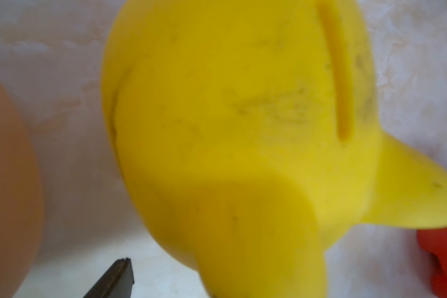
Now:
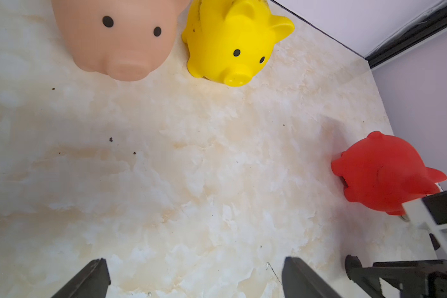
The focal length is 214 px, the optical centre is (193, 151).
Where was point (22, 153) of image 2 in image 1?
out of view
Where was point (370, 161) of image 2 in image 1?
out of view
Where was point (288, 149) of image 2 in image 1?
[354, 236]
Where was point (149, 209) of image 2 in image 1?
out of view
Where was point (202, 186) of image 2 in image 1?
out of view
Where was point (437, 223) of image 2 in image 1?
out of view
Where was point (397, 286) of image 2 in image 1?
out of view
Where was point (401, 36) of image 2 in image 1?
out of view
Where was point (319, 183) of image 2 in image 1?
[407, 277]
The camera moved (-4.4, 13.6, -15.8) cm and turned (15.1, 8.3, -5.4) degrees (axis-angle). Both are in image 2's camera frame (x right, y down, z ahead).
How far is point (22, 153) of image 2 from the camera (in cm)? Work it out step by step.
Match in image 1: out of view, so can't triangulate
Estimated depth ≈ 17.2 cm
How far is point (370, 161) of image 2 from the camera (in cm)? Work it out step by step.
Match in image 1: out of view, so can't triangulate
Estimated depth ≈ 31.0 cm
